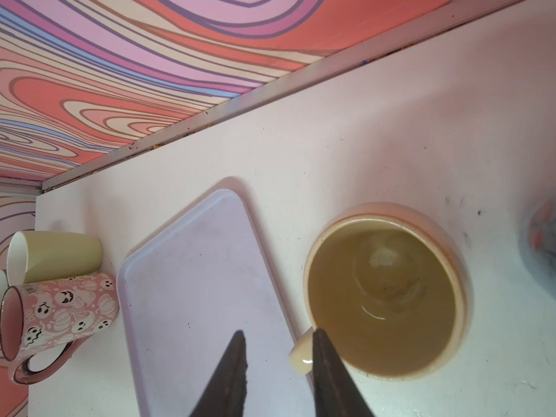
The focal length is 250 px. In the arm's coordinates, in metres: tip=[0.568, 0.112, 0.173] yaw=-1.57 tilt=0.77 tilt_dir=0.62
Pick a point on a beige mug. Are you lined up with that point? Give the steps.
Beige mug: at (382, 300)
Where the gripper would land if lowered straight down: (354, 281)
Gap right in the picture ≈ 0.024 m
Gap up in the picture ≈ -0.012 m
Picture right, in the arm's axes = (cos(yaw), sin(yaw)) = (cos(-1.57), sin(-1.57)) = (0.001, -1.000)
Picture up, in the arm's axes = (-sin(yaw), cos(yaw)) = (1.000, 0.001)
Move = gap right × picture right + gap up × picture up = 0.024 × (0.001, -1.000) + (-0.012) × (1.000, 0.001) = (-0.012, -0.024) m
Target = tip + move = (0.568, 0.112) + (-0.012, -0.024) = (0.556, 0.088) m
Distance to move = √((-0.012)² + (-0.024)²) = 0.027 m
Lined up (within 0.02 m)? 0.027 ≥ 0.02, so no
